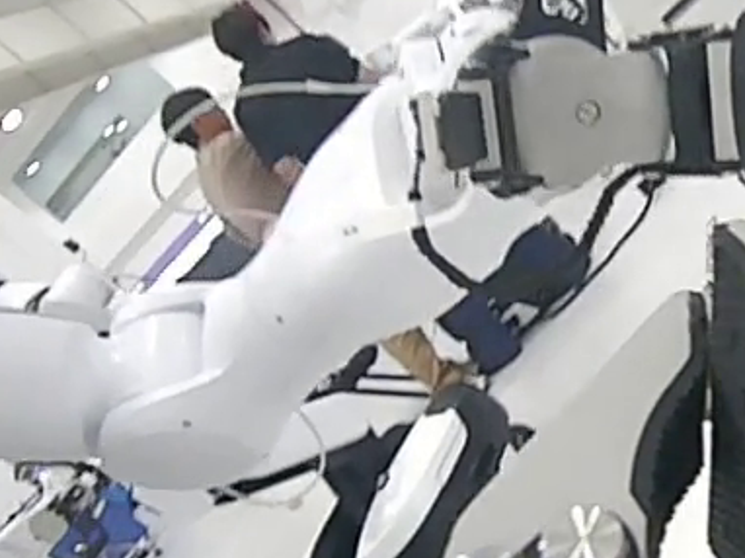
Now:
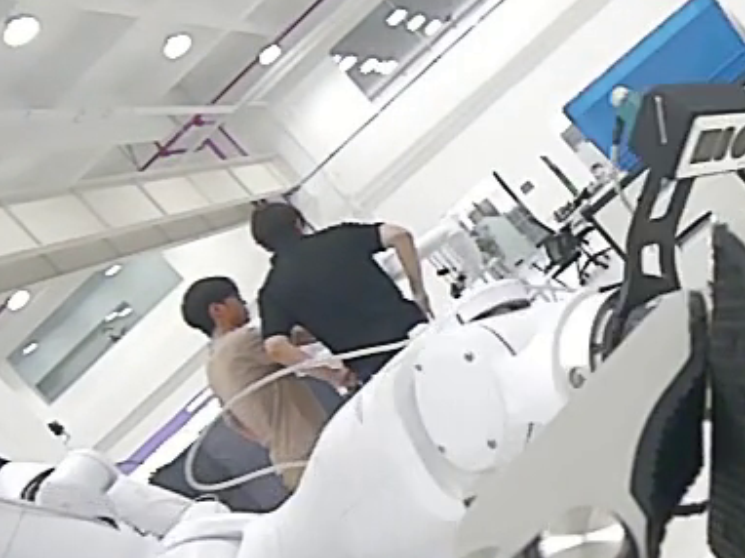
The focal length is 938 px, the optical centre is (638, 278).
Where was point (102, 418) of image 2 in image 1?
[115, 233]
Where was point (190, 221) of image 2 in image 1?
[172, 27]
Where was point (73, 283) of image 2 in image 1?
[64, 99]
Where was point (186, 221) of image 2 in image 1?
[168, 27]
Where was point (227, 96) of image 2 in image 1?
out of view
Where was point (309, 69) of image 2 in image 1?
out of view
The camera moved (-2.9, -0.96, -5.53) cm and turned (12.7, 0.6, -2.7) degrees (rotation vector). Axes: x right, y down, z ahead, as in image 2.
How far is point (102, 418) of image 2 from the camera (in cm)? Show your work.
In image 1: (115, 233)
Lens distortion: too large to triangulate
Depth by eye ≈ 557.3 cm
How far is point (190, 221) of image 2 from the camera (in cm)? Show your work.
In image 1: (172, 27)
Lens distortion: too large to triangulate
Depth by eye ≈ 612.0 cm
